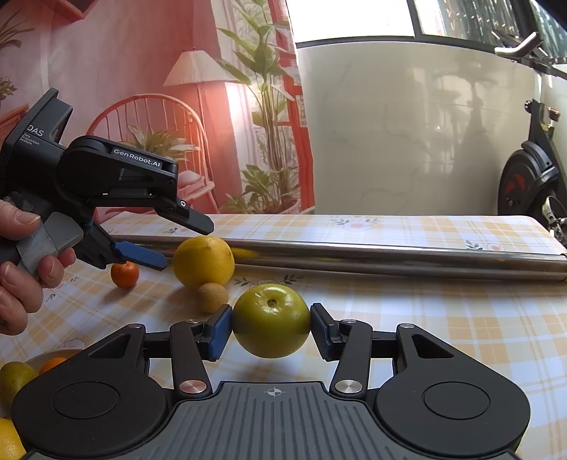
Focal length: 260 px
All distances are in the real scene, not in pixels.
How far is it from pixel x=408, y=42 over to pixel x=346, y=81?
Approximately 39.4 cm

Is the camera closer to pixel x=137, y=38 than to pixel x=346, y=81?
Yes

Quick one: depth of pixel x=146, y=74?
Approximately 60.9 cm

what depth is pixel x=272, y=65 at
Approximately 87.2 cm

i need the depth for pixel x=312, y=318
Approximately 12.7 cm

